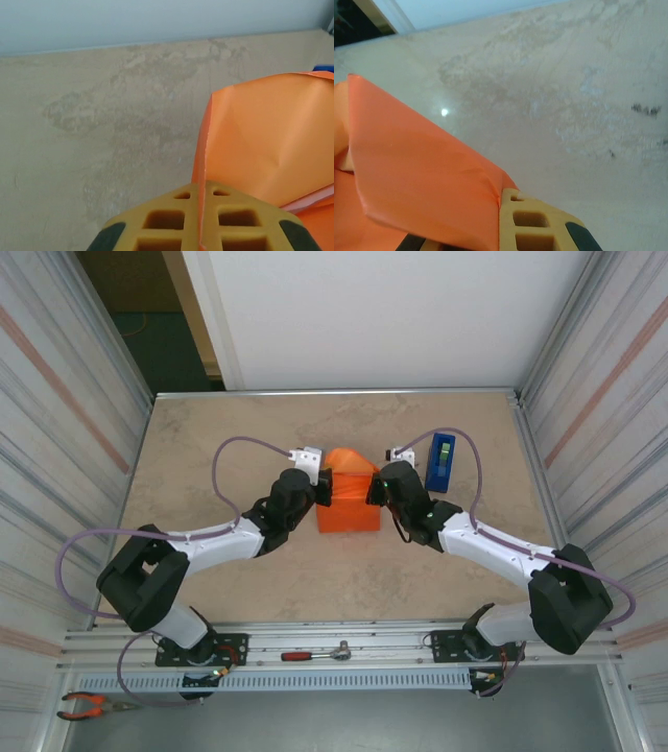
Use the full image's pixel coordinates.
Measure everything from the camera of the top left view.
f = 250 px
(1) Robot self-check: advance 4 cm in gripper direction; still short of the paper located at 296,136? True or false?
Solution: false
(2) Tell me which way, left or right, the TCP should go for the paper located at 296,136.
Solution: right
